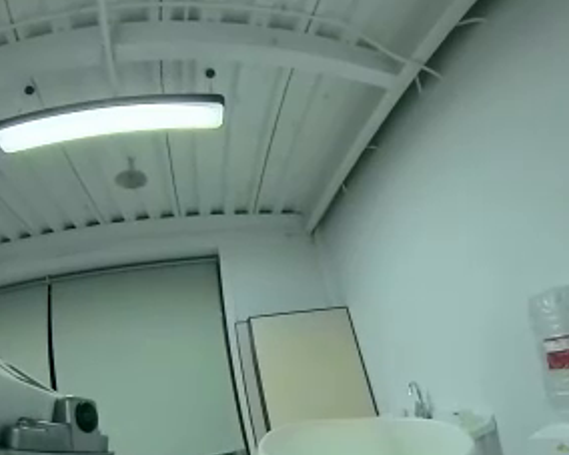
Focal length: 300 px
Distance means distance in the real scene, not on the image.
Point <231, 289> lies at a distance from point <537, 317> of about 2.55 meters.
The range from the camera to point <491, 333> is 1.11 meters.
The estimated depth of point <231, 289> from the camera is 2.88 meters.
The range offset of point <521, 279> beyond point <537, 317> is 0.30 meters.
Between point <289, 87> and point <357, 269>, the object deeper in the scene is point <357, 269>.
Going straight from point <491, 333> to point <521, 279> covers 0.31 meters.
